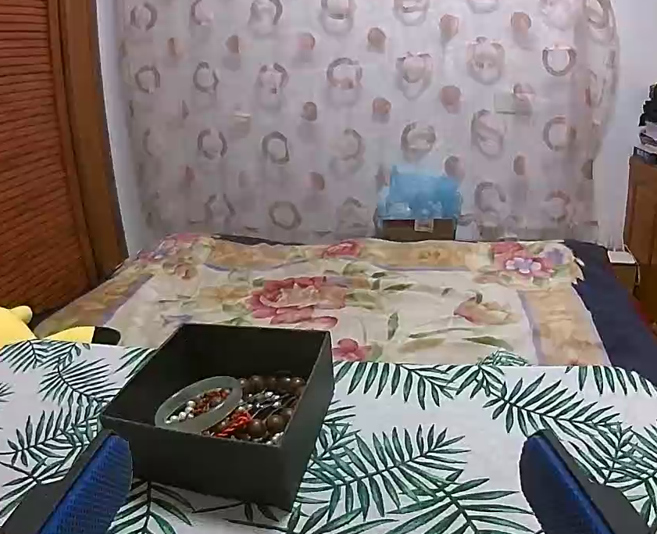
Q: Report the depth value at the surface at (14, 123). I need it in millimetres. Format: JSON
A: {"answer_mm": 1042}
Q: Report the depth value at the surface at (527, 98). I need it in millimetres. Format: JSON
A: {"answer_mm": 1861}
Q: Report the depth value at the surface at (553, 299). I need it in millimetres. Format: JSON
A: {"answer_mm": 1116}
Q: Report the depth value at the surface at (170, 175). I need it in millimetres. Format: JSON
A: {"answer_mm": 2293}
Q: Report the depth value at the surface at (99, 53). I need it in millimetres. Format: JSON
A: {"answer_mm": 2098}
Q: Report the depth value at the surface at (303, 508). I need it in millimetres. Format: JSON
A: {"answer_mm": 269}
